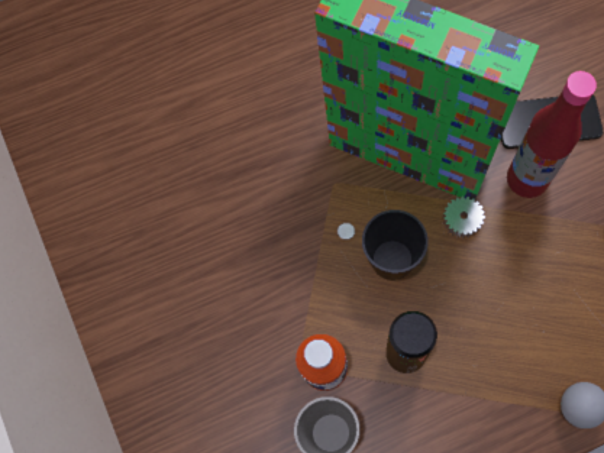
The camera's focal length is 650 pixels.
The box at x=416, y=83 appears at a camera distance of 691 mm.
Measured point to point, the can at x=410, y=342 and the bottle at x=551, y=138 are 286 mm apart.
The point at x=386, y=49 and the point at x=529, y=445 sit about 496 mm from each other.
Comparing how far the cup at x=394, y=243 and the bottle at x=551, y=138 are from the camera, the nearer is the bottle.
